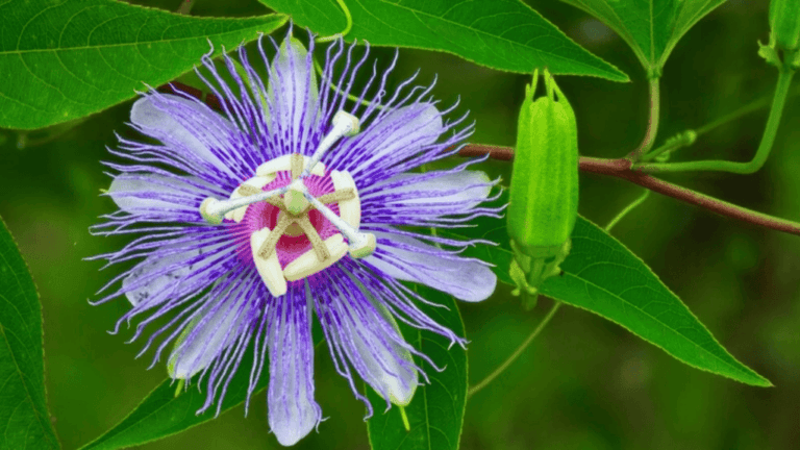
the green flower bud at (543, 186) width (real) (centimetres) = 1
the green flower bud at (543, 186) estimated length (centimetres) = 4
measured depth of the purple petal at (292, 371) (centimetres) = 23
true width of the purple fringed corona filament at (293, 227) (centimetres) = 7
